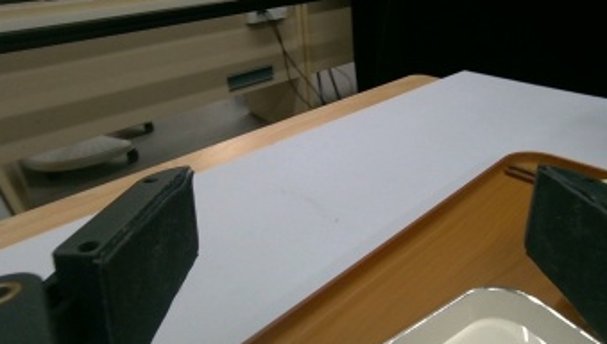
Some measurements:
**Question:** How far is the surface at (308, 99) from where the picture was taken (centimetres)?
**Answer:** It's 175.5cm away.

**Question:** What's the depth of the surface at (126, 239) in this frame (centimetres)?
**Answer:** Depth: 6.8cm.

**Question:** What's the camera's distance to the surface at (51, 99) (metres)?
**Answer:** Looks like 1.183m.

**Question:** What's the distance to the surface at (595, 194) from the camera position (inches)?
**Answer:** Roughly 3.0in.

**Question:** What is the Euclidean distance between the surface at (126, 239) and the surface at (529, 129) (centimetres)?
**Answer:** approx 48.1cm

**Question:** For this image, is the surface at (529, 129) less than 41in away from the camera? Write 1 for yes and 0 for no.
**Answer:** 1

